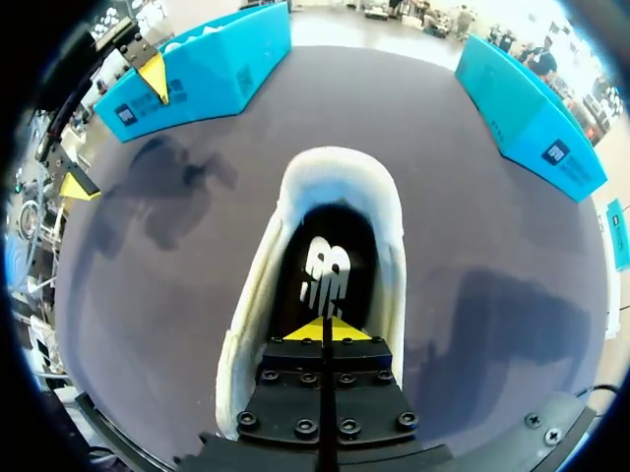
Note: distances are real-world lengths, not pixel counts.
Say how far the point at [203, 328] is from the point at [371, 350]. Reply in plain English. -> Straight line: 0.162 metres.
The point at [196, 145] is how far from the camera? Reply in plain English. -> 0.225 metres or so.
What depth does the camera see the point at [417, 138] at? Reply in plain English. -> 0.224 metres.
